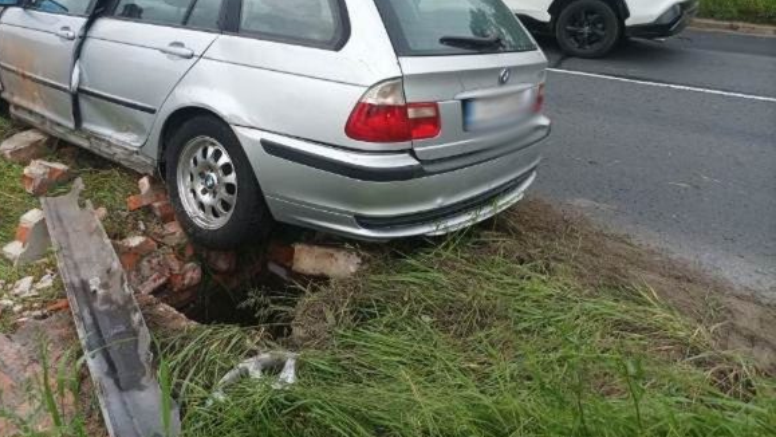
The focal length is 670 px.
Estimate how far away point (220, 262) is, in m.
3.533
